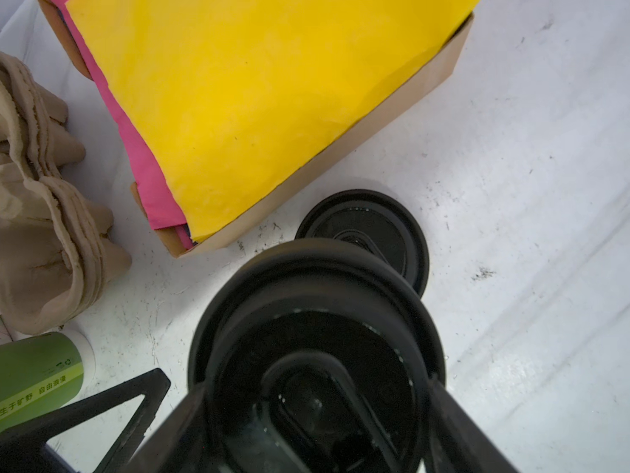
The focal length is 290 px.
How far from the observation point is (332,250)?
0.302 ft

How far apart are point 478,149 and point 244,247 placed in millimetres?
180

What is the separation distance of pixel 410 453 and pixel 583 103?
20.1 cm

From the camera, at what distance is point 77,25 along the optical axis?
20.1cm

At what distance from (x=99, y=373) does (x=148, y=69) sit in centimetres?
27.7

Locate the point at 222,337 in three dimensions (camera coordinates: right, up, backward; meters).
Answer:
(-0.027, -0.028, -0.084)

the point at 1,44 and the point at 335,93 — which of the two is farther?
the point at 1,44

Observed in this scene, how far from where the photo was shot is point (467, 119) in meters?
0.183

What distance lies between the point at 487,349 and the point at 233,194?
191 millimetres

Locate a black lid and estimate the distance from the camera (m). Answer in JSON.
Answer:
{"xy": [308, 295], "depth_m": 0.081}

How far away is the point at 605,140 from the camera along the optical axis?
0.165 m

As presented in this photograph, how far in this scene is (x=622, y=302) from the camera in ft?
0.553

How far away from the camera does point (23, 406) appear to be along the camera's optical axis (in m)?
0.229

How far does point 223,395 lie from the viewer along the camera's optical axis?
0.084 meters

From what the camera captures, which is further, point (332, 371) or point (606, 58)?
point (606, 58)

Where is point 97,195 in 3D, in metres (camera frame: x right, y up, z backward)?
(-0.208, 0.036, -0.272)

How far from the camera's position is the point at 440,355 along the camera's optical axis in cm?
9.3
